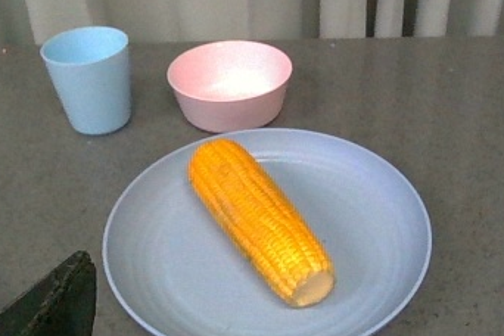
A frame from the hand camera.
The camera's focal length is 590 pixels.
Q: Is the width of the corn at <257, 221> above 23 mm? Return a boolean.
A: true
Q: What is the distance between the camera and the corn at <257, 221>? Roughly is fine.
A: ~382 mm
